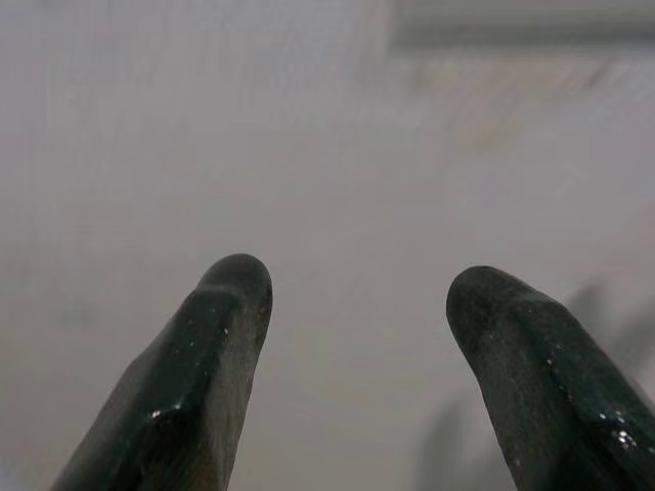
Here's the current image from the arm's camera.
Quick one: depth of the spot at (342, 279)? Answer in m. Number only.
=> 0.266
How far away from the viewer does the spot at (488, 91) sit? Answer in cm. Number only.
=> 20.2
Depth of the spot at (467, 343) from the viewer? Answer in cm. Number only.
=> 9.6
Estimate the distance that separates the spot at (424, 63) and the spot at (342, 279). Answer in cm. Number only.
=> 13.3
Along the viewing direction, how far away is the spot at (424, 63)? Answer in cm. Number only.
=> 19.8
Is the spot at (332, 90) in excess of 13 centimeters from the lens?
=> yes
